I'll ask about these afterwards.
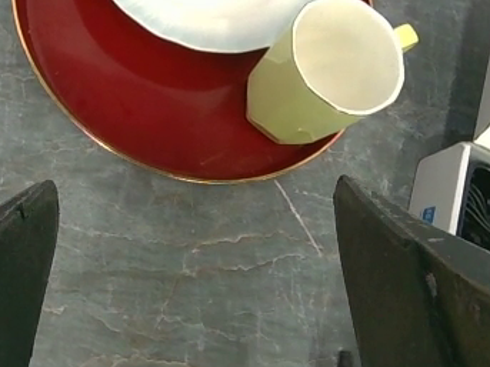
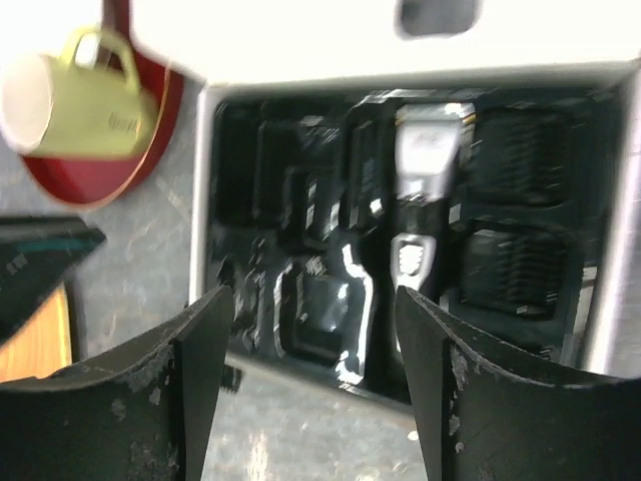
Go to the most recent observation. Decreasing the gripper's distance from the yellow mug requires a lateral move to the left.
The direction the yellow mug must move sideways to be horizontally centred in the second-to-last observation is left.
